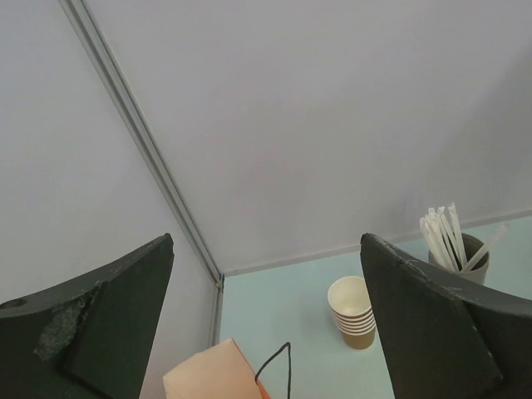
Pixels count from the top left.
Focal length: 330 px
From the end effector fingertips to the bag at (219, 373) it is 445 mm.
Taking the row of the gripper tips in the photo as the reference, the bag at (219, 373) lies below it.
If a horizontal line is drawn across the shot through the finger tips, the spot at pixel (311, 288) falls below it.
